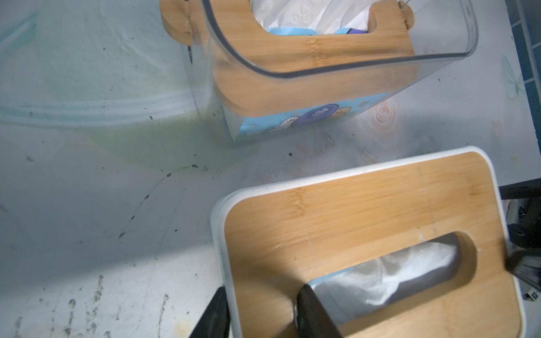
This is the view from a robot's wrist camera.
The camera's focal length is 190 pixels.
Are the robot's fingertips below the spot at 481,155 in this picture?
Yes.
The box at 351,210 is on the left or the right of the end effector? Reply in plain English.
From the hand's current position, the box at 351,210 is to the right.
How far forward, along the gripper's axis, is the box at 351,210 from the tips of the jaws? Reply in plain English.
Along the tool axis, the box at 351,210 sits beyond the tool tip by 18 mm.
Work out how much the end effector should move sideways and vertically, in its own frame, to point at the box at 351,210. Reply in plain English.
The in-plane displacement from the gripper axis to the box at 351,210 amounts to 45 mm to the right and 31 mm up.
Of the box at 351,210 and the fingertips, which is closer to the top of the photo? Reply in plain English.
The box at 351,210 is nearer the top of the photo than the fingertips.
